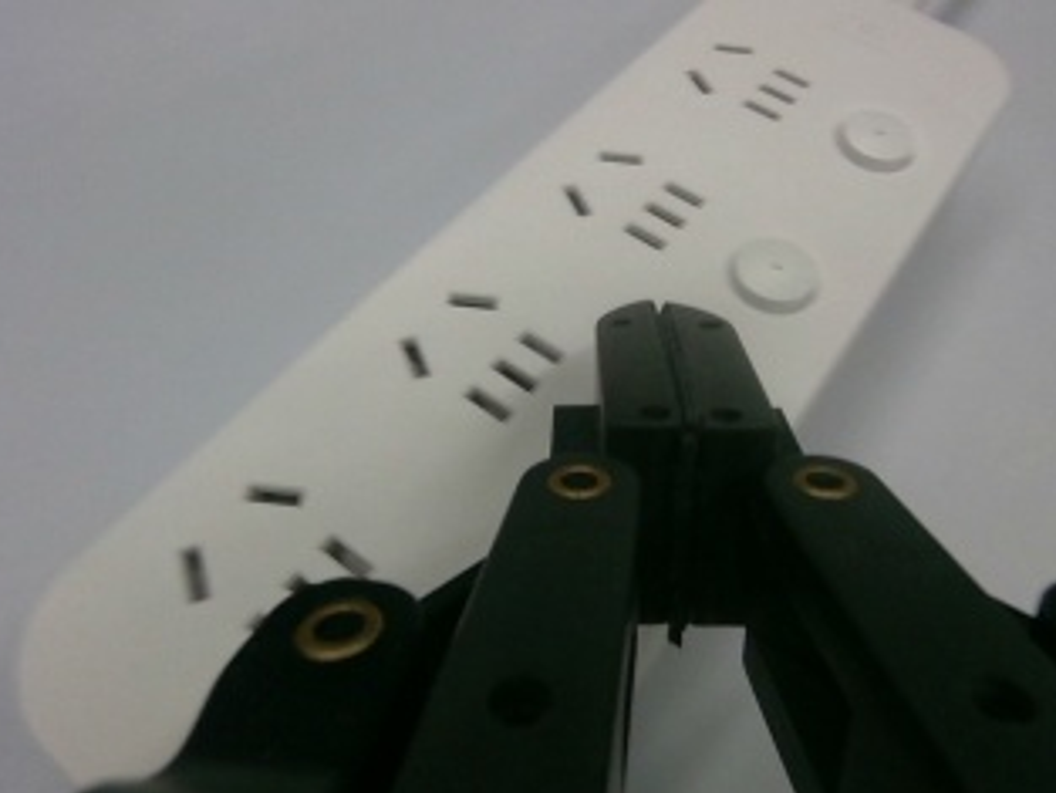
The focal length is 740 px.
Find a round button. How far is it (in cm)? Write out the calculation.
Location: (774, 268)
Edge pixels: (730, 276), (821, 276)
Size in the image = 821 - 730 = 91 px
Real size ≈ 1.6 cm
Depth = focal length × real size / size in the image = 740 × 1.6 / 91 = 13.0 cm
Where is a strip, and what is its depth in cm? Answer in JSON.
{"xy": [450, 339], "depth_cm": 11.6}
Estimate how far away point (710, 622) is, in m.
0.088
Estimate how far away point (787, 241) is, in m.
0.129
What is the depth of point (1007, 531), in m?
0.138
